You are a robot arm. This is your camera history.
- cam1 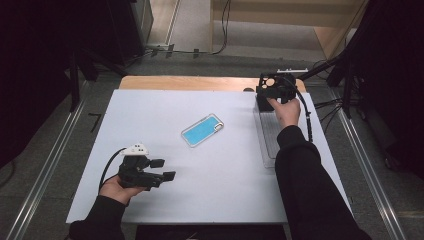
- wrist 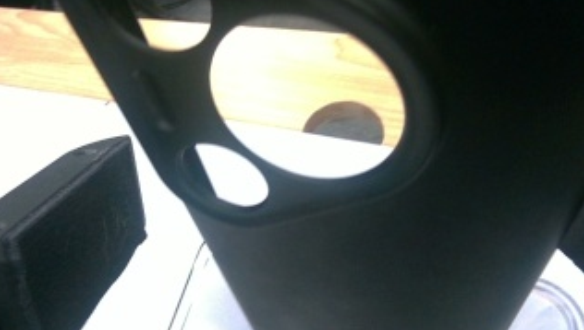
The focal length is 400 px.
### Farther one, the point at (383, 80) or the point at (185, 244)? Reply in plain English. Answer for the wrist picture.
Ranking the point at (383, 80) and the point at (185, 244) by depth, the farther comes out as the point at (383, 80).

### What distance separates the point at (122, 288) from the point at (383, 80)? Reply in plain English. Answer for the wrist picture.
Measured point to point, the point at (122, 288) and the point at (383, 80) are 18.8 cm apart.

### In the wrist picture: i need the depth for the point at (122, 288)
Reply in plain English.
The point at (122, 288) is at a depth of 19.6 cm.

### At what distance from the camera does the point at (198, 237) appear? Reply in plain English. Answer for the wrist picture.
The picture puts the point at (198, 237) at a depth of 20.1 cm.

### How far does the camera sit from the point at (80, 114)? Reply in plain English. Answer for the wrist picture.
The point at (80, 114) appears at a camera distance of 26.8 cm.

